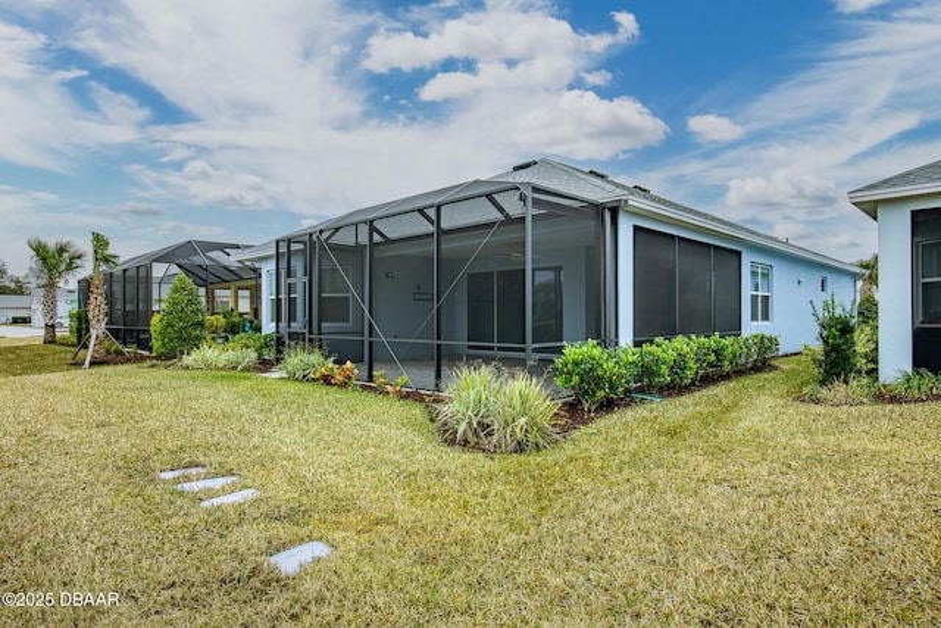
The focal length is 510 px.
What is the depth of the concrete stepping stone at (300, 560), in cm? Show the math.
Endpoints: (276, 567), (329, 545)
Physical size ≈ 31.3 cm
Size in pixels = √((329 − 276)² + (567 − 545)²) = 57 px
Depth = focal length × physical size / size in pixels = 510 × 31.3 / 57 = 280.1 cm
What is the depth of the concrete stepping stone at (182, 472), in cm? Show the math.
Endpoints: (158, 477), (207, 468)
Physical size ≈ 41.2 cm
Size in pixels = √((207 − 158)² + (477 − 468)²) = 50 px
Depth = focal length × physical size / size in pixels = 510 × 41.2 / 50 = 420.2 cm
